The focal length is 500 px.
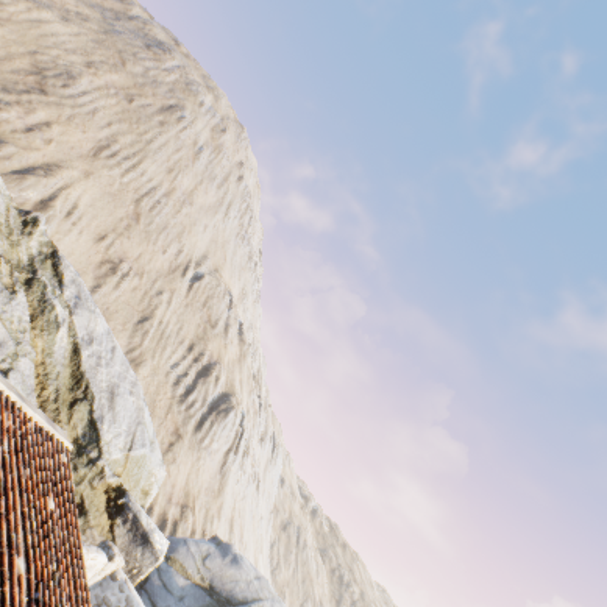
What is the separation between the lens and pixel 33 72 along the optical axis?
40187 millimetres

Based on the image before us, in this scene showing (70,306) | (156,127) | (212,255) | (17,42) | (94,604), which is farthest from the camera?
(212,255)

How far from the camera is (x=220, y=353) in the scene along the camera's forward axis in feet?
167

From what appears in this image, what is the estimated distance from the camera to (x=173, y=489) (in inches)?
1362

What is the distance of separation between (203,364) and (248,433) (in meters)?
9.44

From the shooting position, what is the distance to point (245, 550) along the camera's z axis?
44.2 meters

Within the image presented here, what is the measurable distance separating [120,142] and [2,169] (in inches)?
673

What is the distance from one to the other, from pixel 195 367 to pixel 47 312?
2999 cm

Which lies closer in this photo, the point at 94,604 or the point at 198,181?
the point at 94,604

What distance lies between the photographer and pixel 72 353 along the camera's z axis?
51.6 feet

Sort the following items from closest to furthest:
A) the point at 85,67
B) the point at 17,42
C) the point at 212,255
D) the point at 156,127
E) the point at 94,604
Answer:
1. the point at 94,604
2. the point at 17,42
3. the point at 85,67
4. the point at 156,127
5. the point at 212,255

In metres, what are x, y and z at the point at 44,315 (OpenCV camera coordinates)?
(-8.20, 0.38, 15.22)

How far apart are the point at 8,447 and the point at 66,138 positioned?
39.9 metres

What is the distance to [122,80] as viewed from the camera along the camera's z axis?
174 ft

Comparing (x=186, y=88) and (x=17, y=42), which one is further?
(x=186, y=88)

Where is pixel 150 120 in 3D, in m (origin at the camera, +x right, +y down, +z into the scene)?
(-17.17, -20.16, 54.13)

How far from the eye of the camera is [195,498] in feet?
121

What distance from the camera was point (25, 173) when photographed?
32683 millimetres

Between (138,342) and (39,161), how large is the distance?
599 inches

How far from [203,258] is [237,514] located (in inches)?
1128

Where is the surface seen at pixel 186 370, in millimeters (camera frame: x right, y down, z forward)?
(-10534, 5858, 43347)

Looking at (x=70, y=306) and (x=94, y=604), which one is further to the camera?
(x=70, y=306)

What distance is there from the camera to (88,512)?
14411 millimetres
